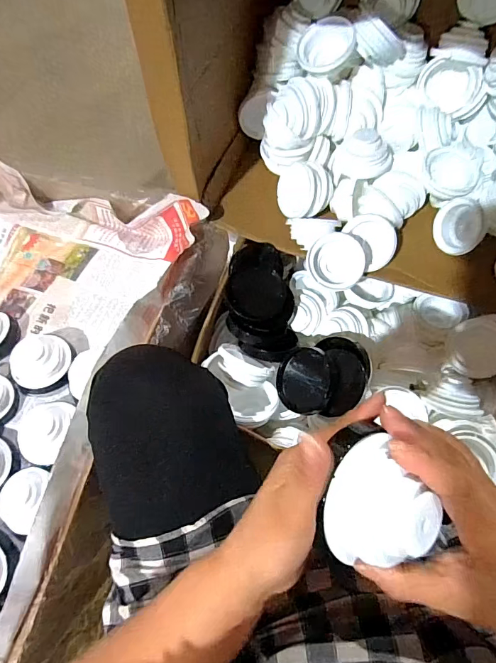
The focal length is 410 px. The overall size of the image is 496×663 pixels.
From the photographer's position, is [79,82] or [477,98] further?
[79,82]

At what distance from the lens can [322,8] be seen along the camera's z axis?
60.3 centimetres

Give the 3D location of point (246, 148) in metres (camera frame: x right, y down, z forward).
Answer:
(-0.001, -0.302, 0.686)

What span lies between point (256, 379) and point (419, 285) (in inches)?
11.37

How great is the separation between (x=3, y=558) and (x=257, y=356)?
1.306 ft

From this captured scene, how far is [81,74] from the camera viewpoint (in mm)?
1354

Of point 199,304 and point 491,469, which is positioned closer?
point 491,469

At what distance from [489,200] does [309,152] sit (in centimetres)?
28.0

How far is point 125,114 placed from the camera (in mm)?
1268

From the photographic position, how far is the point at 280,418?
0.58 meters

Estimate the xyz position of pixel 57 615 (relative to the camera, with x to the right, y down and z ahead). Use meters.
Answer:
(-0.221, 0.330, 0.484)

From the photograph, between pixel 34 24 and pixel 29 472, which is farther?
pixel 34 24

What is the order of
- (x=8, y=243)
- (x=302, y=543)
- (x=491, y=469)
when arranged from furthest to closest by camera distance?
(x=8, y=243), (x=491, y=469), (x=302, y=543)

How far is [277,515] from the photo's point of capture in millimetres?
231

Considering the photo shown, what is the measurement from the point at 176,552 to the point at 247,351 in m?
0.28

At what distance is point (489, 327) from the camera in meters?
0.55

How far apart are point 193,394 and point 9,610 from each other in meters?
0.30

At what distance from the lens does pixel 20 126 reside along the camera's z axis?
1261 mm

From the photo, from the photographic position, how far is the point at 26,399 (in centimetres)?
61.2

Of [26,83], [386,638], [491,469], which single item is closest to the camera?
[386,638]

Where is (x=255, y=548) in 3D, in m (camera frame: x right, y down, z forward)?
(0.005, 0.126, 0.236)

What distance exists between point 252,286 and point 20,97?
1.20m

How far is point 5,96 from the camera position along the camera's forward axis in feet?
4.32
